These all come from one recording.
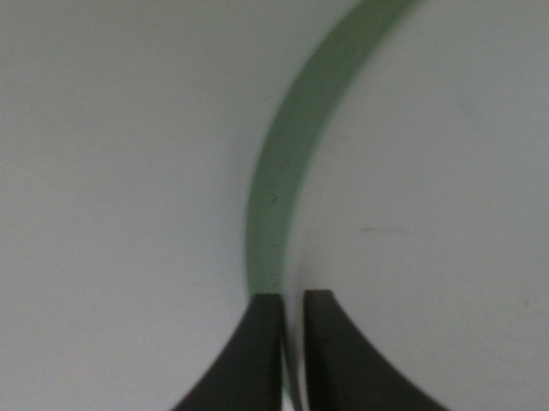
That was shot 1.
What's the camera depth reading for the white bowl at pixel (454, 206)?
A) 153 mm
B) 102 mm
A
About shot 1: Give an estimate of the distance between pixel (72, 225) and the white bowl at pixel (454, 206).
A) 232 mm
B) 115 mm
B
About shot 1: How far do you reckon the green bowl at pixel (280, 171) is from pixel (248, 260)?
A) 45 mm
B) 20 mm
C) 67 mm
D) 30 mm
D
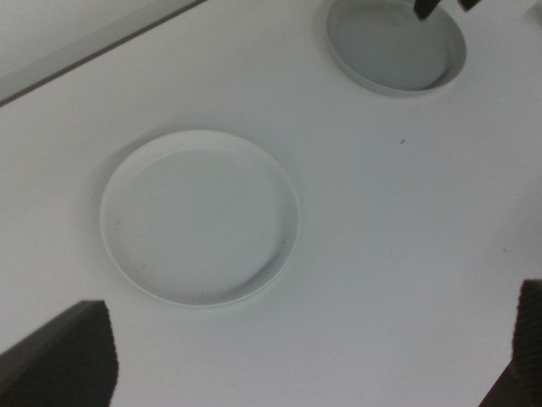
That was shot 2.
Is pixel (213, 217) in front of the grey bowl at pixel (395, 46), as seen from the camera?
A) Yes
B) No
A
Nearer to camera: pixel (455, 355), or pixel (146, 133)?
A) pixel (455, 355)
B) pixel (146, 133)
A
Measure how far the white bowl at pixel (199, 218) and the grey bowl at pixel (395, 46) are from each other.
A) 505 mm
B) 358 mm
B
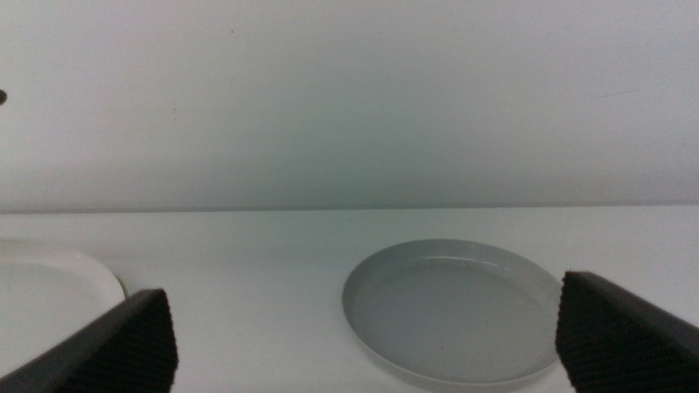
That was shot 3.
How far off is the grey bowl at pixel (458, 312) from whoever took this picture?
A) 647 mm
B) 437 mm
B
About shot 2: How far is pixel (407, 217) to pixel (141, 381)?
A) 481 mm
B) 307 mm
B
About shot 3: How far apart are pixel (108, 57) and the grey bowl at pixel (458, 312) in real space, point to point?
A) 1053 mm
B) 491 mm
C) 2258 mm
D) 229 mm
B
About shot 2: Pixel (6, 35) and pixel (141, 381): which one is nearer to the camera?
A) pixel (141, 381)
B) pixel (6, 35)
A
